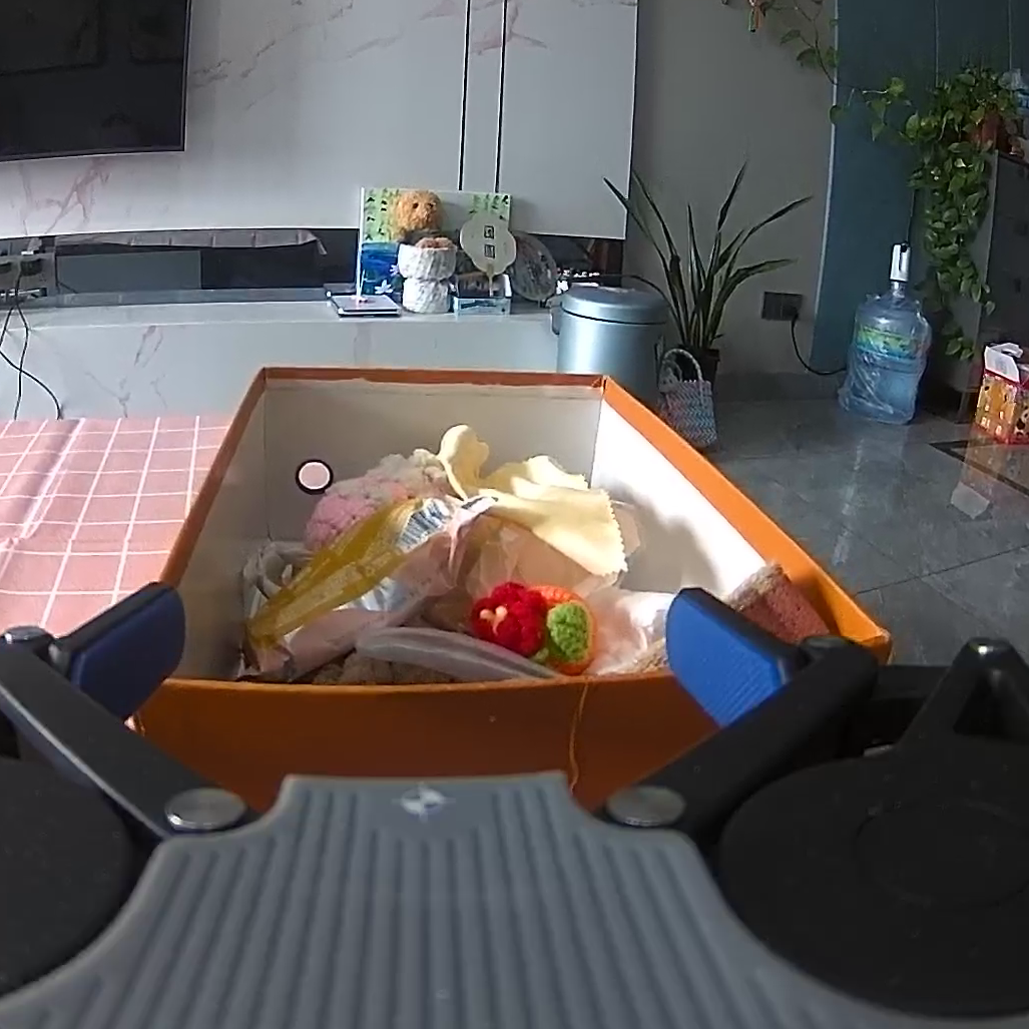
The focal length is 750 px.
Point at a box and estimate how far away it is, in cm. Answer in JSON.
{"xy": [615, 730], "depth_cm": 17.8}
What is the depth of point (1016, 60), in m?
2.093
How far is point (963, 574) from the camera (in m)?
1.215
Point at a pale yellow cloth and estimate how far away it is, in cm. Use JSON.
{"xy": [537, 496], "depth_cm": 32.1}
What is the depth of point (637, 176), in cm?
196.5
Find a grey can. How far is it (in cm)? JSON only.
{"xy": [609, 333], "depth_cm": 156.5}
